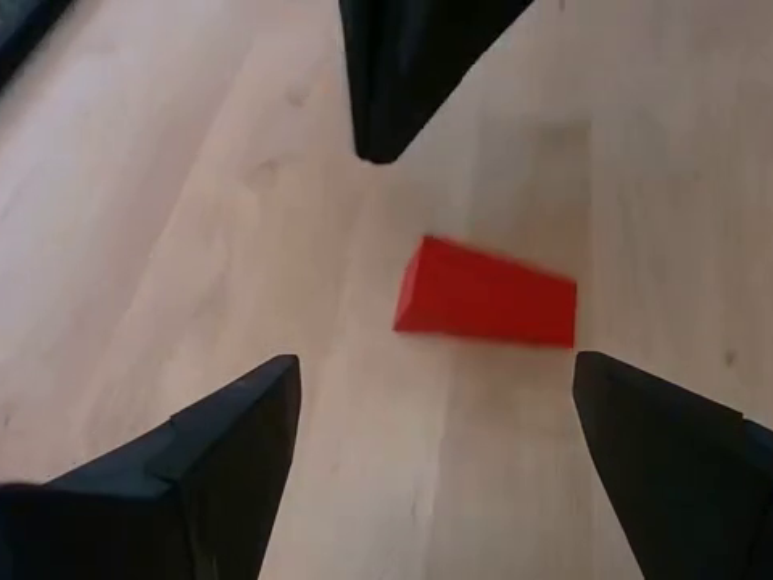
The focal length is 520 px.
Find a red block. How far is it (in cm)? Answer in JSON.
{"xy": [472, 295], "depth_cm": 18.0}
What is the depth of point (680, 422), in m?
0.072
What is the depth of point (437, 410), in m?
0.178
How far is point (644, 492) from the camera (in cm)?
8.2
